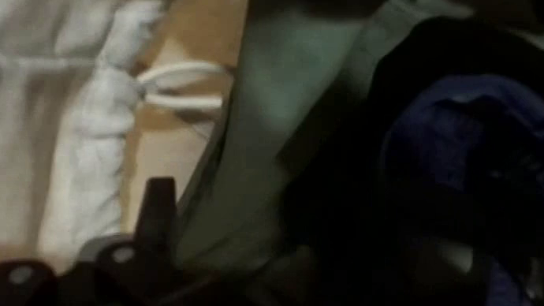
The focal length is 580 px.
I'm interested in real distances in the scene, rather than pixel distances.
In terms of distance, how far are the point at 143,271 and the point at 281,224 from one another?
0.129 metres

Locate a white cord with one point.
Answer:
[185,102]

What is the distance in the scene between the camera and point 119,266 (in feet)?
0.359

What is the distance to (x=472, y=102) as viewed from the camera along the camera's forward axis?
0.218 meters

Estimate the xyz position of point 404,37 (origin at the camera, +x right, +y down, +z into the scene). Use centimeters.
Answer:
(4.9, -4.4, 22.3)

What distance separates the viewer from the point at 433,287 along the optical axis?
0.753ft

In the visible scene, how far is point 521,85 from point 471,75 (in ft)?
0.055

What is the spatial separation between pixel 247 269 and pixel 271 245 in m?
0.014

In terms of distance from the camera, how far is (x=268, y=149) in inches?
7.67

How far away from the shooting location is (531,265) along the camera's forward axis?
0.467 ft

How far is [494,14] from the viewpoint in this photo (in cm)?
21.4

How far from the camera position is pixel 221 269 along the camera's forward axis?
0.225 m

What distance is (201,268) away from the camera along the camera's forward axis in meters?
0.215

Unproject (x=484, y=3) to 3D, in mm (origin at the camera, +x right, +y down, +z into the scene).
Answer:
(75, -54, 213)
